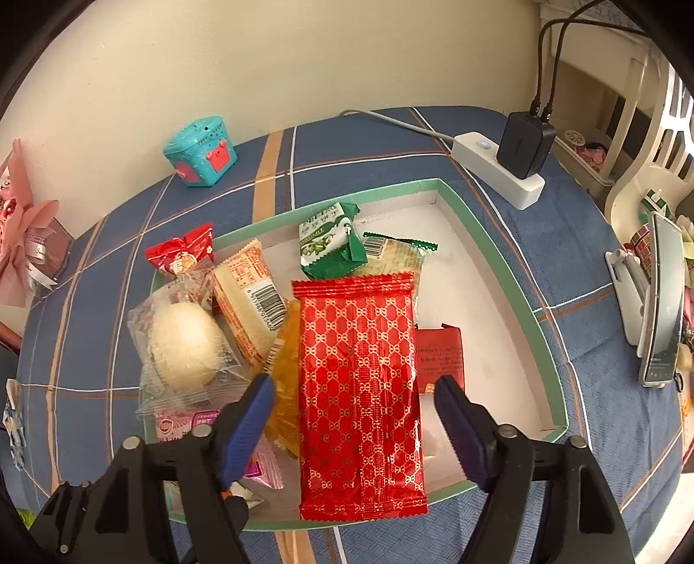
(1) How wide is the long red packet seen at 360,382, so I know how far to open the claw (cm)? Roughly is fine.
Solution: roughly 5 cm
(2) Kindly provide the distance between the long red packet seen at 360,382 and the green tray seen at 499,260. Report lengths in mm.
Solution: roughly 141 mm
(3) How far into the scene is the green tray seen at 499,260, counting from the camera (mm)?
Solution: roughly 176 mm
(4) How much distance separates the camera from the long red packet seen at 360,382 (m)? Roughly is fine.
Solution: roughly 0.11 m
